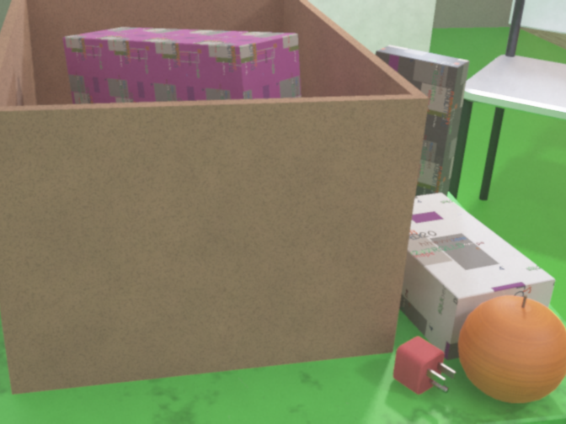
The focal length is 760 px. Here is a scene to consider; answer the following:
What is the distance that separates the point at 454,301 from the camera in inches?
23.73

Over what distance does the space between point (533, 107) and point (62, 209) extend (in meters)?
1.535

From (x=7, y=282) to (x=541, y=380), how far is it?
38.1 centimetres

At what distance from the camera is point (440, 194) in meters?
0.767

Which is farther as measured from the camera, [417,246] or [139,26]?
[139,26]

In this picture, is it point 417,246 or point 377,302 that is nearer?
point 377,302

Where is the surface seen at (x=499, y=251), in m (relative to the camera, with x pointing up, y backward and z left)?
(-0.034, -0.668, -0.190)

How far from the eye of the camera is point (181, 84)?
603 millimetres

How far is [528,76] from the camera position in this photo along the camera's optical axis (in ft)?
6.640

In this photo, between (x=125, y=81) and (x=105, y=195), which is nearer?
(x=105, y=195)

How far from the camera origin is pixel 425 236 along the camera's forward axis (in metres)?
0.685

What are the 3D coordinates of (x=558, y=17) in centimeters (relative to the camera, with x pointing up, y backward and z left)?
(53.6, -209.8, -75.8)

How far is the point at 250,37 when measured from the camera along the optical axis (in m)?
0.596

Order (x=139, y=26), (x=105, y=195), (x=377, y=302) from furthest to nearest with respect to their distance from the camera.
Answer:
1. (x=139, y=26)
2. (x=377, y=302)
3. (x=105, y=195)

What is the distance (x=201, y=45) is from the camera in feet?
1.890

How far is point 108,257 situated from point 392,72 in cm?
25.4

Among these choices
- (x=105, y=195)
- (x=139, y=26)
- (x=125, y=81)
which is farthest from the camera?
(x=139, y=26)

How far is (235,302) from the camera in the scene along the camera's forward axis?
57.2 cm

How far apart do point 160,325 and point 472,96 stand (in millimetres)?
1485

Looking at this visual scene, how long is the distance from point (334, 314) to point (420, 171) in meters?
0.303

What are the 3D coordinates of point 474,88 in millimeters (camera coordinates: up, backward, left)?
(307, -1899, -477)

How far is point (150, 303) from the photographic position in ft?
1.821

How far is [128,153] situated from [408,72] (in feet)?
1.347
